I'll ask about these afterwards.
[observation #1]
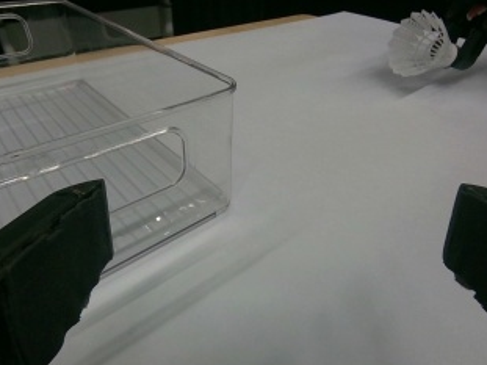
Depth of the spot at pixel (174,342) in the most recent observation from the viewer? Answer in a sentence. The depth of the spot at pixel (174,342) in the most recent observation is 14.5 centimeters.
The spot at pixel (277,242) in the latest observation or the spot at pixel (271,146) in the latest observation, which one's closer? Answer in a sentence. Of the spot at pixel (271,146) in the latest observation and the spot at pixel (277,242) in the latest observation, the lower depth value goes to the spot at pixel (277,242) in the latest observation.
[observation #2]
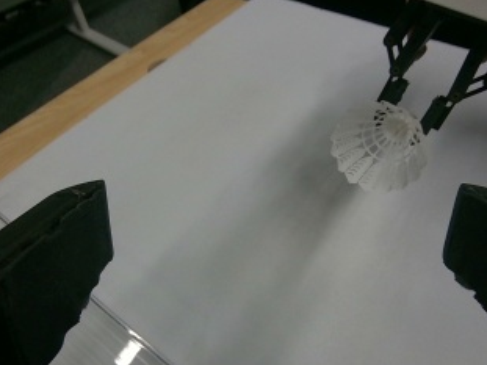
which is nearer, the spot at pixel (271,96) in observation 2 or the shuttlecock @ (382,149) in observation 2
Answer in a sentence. Weighing the spot at pixel (271,96) in observation 2 against the shuttlecock @ (382,149) in observation 2 for camera distance, the nearer is the shuttlecock @ (382,149) in observation 2.
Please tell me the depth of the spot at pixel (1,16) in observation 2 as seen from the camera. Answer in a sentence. From the look of it, the spot at pixel (1,16) in observation 2 is 163.5 centimeters from the camera.
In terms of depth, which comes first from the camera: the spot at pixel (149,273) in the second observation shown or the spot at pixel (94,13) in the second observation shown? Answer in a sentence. The nearer to the camera, of the spot at pixel (149,273) in the second observation shown and the spot at pixel (94,13) in the second observation shown, is the spot at pixel (149,273) in the second observation shown.
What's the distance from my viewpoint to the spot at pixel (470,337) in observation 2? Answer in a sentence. Looking through the camera, the spot at pixel (470,337) in observation 2 is about 26.5 centimeters away.
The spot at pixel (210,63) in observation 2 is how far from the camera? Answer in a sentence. Measured from the camera, the spot at pixel (210,63) in observation 2 is 48.9 centimeters away.
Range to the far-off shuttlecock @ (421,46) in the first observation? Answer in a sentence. The far-off shuttlecock @ (421,46) in the first observation appears at a camera distance of 35.3 centimeters.
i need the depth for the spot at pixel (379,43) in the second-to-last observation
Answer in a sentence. The spot at pixel (379,43) in the second-to-last observation sits 50.1 centimeters from the camera.
